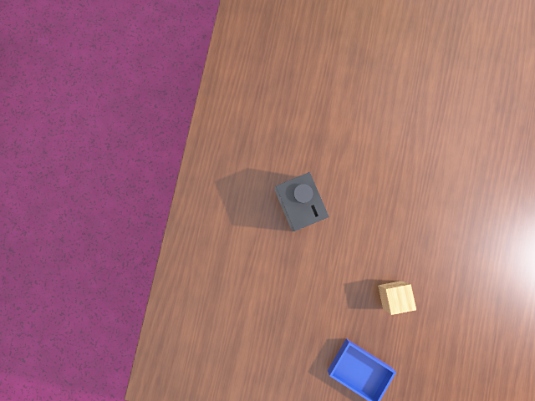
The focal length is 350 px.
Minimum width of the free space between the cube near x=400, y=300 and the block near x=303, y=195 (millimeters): 164 millimetres
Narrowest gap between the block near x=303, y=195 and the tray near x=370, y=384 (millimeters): 225 millimetres
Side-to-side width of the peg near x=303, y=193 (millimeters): 33 millimetres
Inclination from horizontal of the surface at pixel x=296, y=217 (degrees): 0 degrees
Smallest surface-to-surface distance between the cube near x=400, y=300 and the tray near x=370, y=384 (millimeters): 83 millimetres
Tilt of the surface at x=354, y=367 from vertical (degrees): 90 degrees
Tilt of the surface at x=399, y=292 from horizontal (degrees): 0 degrees
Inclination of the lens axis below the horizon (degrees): 85 degrees
